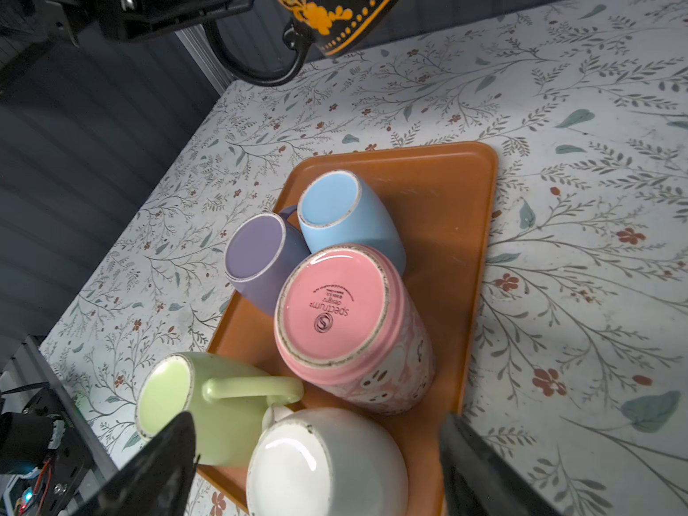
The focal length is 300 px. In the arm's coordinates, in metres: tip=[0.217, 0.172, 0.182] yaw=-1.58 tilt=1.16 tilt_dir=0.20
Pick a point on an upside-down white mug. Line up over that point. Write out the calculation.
Upside-down white mug: at (321, 468)
Going straight down, the gripper lands at: (414, 464)
Gap right in the image ≈ -0.029 m
Gap up in the image ≈ -0.005 m
Image right, in the arm's axes = (cos(yaw), sin(yaw)) = (cos(-1.58), sin(-1.58)) = (-0.009, -1.000)
Image up, in the arm's axes = (-sin(yaw), cos(yaw)) = (1.000, -0.009)
Move = gap right × image right + gap up × image up = -0.029 × (-0.009, -1.000) + (-0.005) × (1.000, -0.009) = (-0.005, 0.029) m
New position = tip + move = (0.217, 0.172) + (-0.005, 0.029) = (0.212, 0.201) m
Distance to move = √((-0.005)² + 0.029²) = 0.029 m
Lined up to begin with (within 0.02 m)? 0.029 ≥ 0.02, so no
